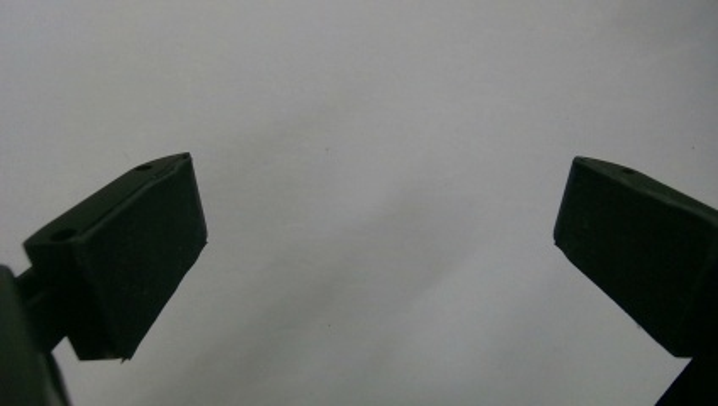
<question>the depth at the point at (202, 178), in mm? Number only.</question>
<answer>174</answer>
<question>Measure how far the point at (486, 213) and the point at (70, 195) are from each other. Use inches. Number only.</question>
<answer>7.6</answer>
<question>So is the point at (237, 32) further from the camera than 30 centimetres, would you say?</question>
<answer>nope</answer>
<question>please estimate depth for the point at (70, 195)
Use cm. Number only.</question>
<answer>16.3</answer>
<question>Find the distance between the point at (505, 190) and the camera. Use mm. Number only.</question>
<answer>187</answer>
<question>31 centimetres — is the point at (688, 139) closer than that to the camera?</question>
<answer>yep</answer>
